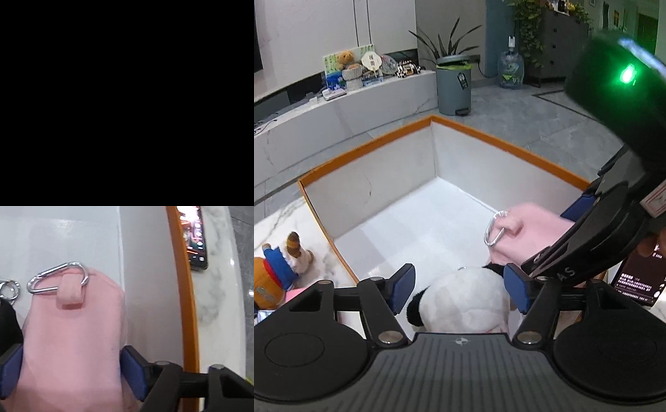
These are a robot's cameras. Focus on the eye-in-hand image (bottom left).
Between the surface at (171, 230) and the pink plush pouch at (74, 333), the more distant from the lens is the surface at (171, 230).
The straight-line distance between the surface at (95, 383) and the lit phone at (190, 217) is 25.2 centimeters.
The direct distance between the pink plush pouch at (74, 333) and the surface at (238, 327) works out to 22.9 centimeters.
Measured from the camera, the surface at (96, 261) is 25.0 centimeters away.
The lit phone at (190, 217) is at a depth of 30.0 centimeters.
As far as I can tell, the surface at (232, 301) is 29.7 centimeters from the camera.
Comparing the surface at (95, 383) with the surface at (170, 393), the nearer to the camera is the surface at (170, 393).
The surface at (238, 327) appears at a camera distance of 29.1 centimeters.
